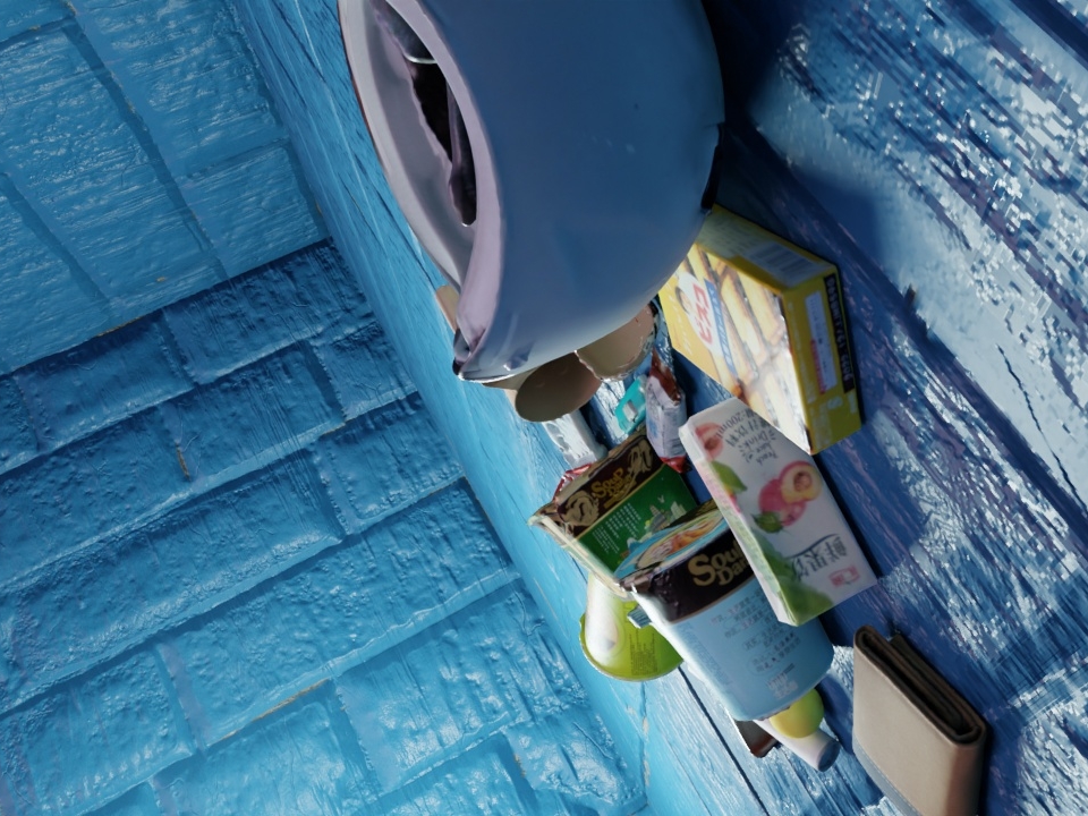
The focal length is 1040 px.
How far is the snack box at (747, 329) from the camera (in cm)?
50.2
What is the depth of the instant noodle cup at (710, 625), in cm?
65.8
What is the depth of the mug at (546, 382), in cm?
86.2
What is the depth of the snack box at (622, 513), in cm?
82.8
